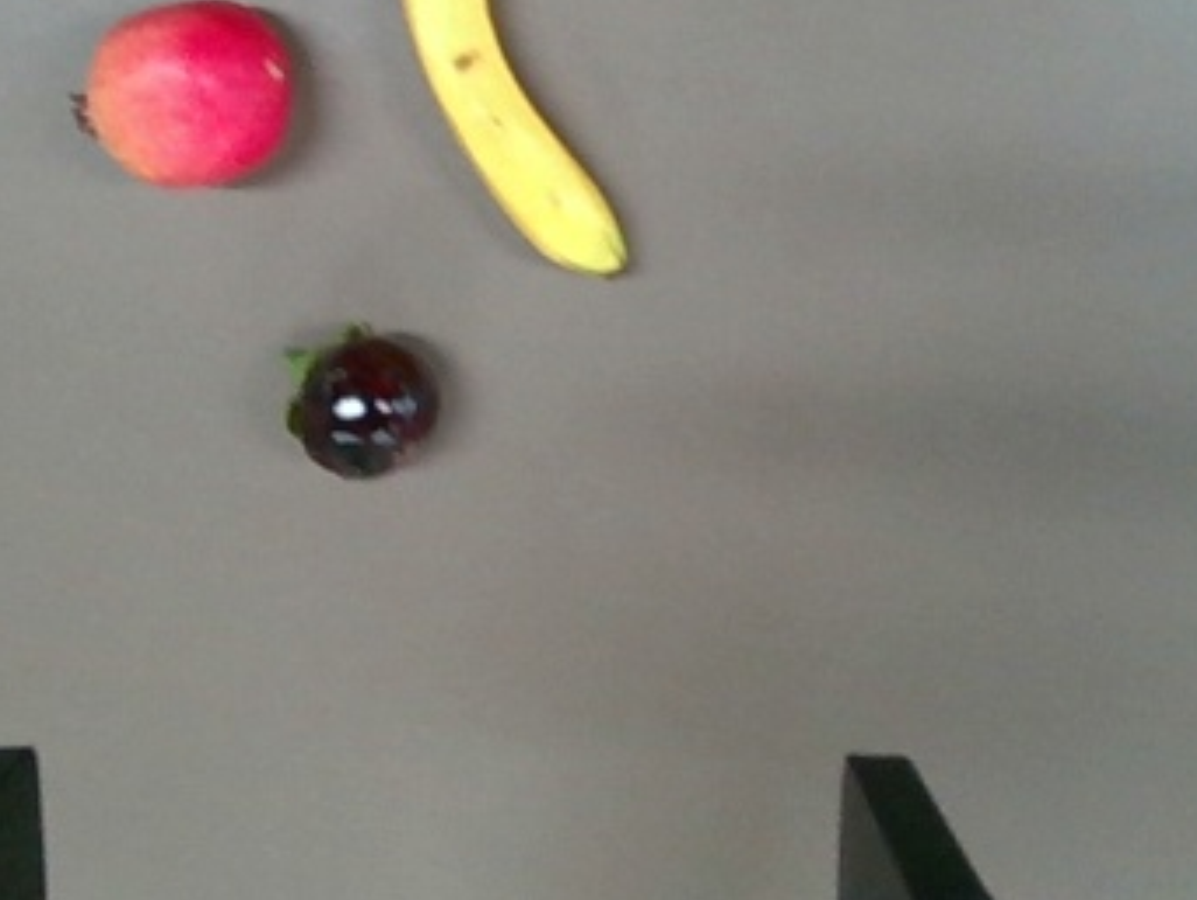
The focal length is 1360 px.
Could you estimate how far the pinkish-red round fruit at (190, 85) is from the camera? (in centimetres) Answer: 51.2 cm
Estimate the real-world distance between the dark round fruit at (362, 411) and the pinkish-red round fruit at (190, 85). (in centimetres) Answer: 14.6 cm
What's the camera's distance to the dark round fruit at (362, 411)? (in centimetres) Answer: 55.4 cm
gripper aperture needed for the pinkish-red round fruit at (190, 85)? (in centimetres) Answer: 8.4 cm
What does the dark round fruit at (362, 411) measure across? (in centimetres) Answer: 6.1 cm
